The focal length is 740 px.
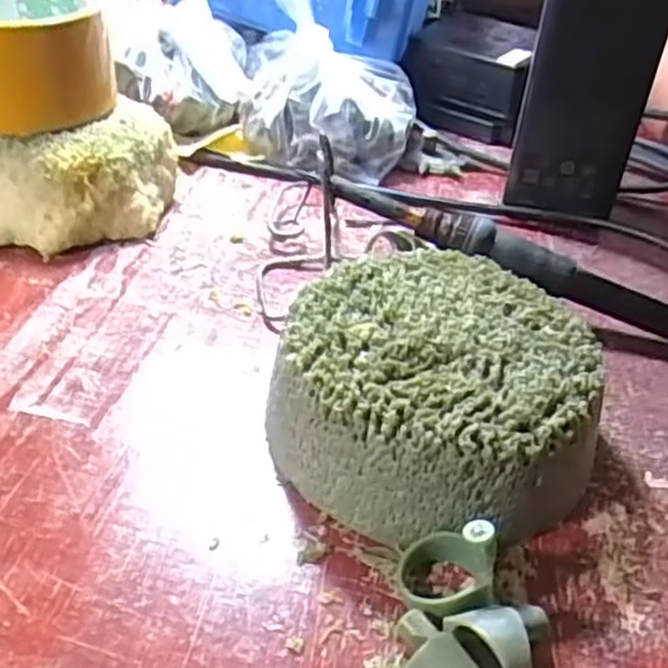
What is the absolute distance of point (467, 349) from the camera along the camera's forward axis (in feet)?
0.746

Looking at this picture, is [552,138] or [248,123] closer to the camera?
[552,138]

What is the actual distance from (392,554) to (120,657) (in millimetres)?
80

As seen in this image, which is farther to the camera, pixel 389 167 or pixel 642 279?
pixel 389 167

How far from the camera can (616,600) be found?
0.210 m

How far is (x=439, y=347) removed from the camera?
0.745 feet

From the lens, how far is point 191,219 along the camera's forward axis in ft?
1.211

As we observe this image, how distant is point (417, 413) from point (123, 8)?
0.307 metres

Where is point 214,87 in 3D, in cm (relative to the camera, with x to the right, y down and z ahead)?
(-6.4, -13.1, 40.9)

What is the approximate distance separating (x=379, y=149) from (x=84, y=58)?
5.97 inches

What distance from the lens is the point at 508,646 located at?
17.2 centimetres

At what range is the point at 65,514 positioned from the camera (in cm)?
22.5

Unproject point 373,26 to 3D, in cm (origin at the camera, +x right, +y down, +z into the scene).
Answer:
(2.3, -17.1, 42.8)

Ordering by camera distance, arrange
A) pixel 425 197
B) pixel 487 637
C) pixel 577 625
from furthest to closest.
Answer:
pixel 425 197
pixel 577 625
pixel 487 637

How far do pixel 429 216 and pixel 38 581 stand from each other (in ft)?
0.657

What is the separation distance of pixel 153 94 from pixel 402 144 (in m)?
0.135

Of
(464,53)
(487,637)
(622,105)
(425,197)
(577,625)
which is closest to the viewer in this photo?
(487,637)

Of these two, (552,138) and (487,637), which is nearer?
(487,637)

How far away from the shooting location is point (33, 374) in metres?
0.275

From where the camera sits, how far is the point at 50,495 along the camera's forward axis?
0.231 meters

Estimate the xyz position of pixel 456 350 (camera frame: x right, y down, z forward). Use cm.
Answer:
(3.8, 0.5, 22.7)

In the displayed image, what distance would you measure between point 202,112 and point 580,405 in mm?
287

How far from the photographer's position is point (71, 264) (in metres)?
0.332
